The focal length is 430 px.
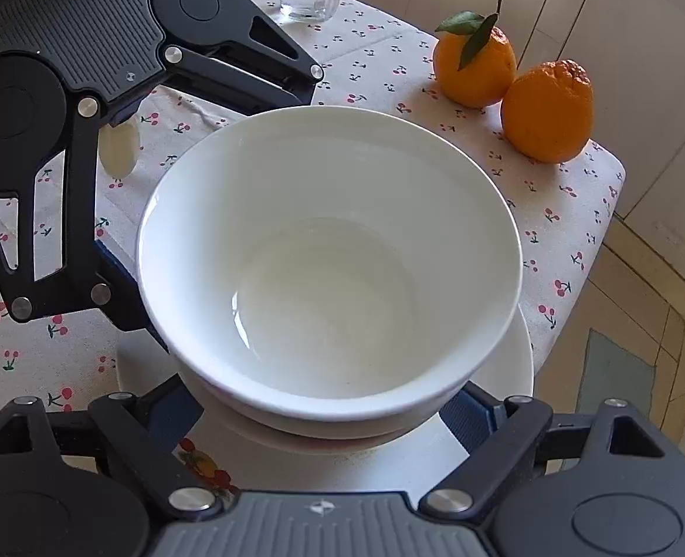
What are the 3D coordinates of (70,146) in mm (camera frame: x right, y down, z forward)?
(-88, -43, 118)

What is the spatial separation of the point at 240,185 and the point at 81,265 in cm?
5.8

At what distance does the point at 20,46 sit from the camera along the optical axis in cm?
10.0

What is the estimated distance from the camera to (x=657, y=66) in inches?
28.03

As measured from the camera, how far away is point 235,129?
0.424ft

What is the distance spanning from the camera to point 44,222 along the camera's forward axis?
23.1 centimetres

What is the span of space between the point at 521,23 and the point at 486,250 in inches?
42.13

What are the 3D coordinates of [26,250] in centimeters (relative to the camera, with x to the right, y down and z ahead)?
(-9.6, -0.8, 10.8)

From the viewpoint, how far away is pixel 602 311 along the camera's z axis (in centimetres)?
96.2

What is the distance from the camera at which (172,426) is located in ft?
0.336

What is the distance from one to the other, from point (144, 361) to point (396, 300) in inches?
5.13

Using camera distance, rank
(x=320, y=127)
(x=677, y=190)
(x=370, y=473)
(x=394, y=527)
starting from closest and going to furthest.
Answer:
(x=394, y=527) < (x=320, y=127) < (x=370, y=473) < (x=677, y=190)

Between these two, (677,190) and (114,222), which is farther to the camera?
(677,190)

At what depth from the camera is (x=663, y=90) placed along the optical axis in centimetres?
73.4

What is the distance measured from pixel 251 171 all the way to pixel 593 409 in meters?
0.949

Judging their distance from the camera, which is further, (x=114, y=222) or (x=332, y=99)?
(x=332, y=99)

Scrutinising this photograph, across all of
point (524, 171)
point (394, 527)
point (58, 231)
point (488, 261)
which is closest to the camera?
point (394, 527)

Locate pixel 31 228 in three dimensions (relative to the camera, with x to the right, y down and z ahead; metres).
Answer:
(-0.095, -0.015, 0.109)

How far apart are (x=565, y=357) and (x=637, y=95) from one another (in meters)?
0.641

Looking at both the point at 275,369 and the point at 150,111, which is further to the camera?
the point at 150,111

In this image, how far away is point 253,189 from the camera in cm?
13.9

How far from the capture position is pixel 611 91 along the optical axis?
0.837 metres

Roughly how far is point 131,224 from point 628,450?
26.2 centimetres
